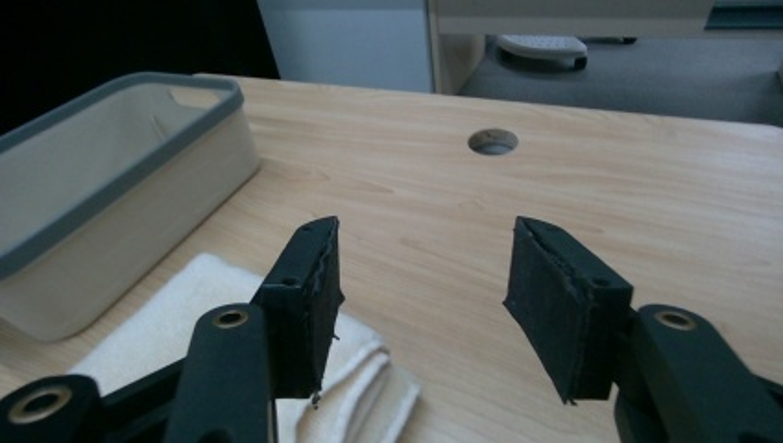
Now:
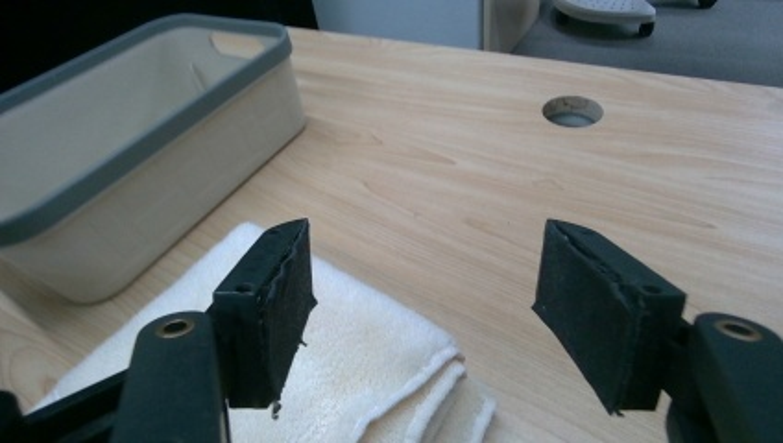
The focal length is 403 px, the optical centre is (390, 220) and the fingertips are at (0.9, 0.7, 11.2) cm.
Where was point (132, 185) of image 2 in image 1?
[98, 227]
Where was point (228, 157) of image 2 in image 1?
[187, 198]
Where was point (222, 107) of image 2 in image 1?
[181, 154]
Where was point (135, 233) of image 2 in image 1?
[102, 271]
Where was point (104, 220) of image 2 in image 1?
[72, 260]
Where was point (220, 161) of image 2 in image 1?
[181, 202]
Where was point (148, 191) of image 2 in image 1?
[114, 231]
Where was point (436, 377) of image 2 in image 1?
[363, 366]
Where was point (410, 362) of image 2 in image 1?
[342, 354]
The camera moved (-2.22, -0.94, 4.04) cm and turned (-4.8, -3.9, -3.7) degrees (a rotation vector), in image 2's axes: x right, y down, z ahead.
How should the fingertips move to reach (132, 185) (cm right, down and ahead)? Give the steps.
Same point in image 1: (98, 227)
Lens distortion: small
Without the rotation = (98, 227) rotated by (4.8, 3.9, 3.7) degrees = (138, 176)
Parallax in y = 176 - 185 = -9 px, too small to triangulate
Depth ≈ 25.7 cm
Right of the camera ≈ -16.7 cm
Down from the camera ≈ -2.3 cm
From the fingertips = (right, down, depth) - fingertips = (-16.7, -2.3, 25.7) - (0.9, 0.7, 11.2) = (-17.6, -3.0, 14.5) cm
Between the fingers? no
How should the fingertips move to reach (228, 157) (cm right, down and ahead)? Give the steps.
Same point in image 1: (187, 198)
Lens distortion: small
Without the rotation = (187, 198) rotated by (4.8, 3.9, 3.7) degrees = (221, 153)
Parallax in x = 221 - 228 = -7 px, too small to triangulate
Depth ≈ 31.7 cm
Right of the camera ≈ -12.9 cm
Down from the camera ≈ -5.0 cm
From the fingertips = (right, down, depth) - fingertips = (-12.9, -5.0, 31.7) - (0.9, 0.7, 11.2) = (-13.8, -5.7, 20.5) cm
Between the fingers? no
